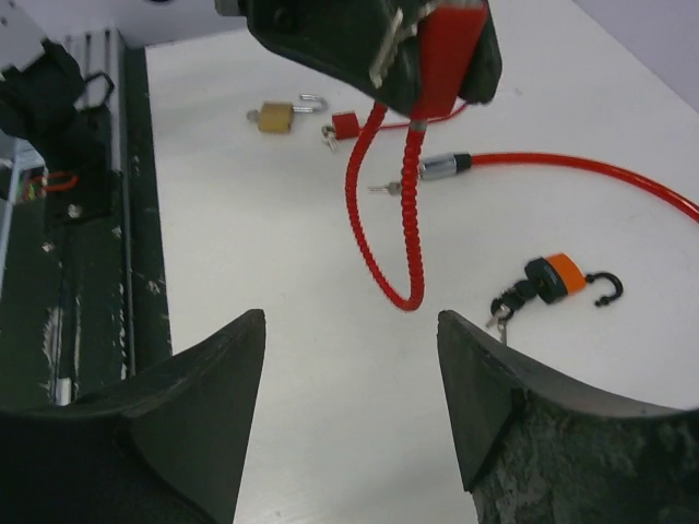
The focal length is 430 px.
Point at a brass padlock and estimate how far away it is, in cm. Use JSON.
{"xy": [275, 115], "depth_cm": 54.4}
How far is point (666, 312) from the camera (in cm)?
41.1
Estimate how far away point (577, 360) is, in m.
0.387
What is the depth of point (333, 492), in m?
0.335
